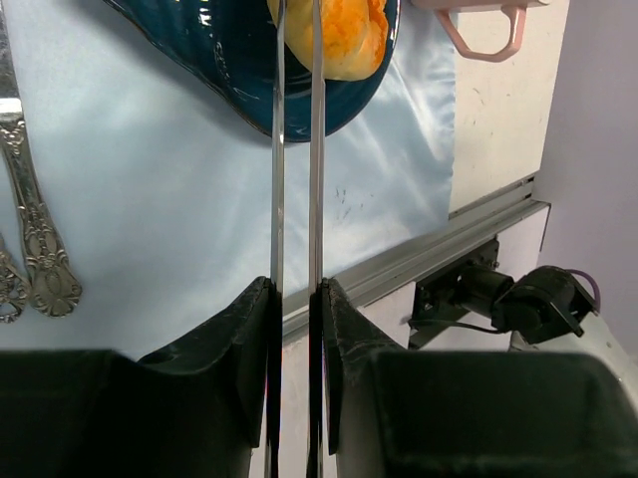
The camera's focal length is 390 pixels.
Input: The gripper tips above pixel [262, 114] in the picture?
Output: no
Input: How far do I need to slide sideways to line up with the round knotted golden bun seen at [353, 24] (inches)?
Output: right 1.1 inches
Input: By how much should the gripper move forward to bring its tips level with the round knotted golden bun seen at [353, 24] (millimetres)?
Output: 142 millimetres
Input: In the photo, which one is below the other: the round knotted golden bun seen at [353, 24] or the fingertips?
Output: the fingertips
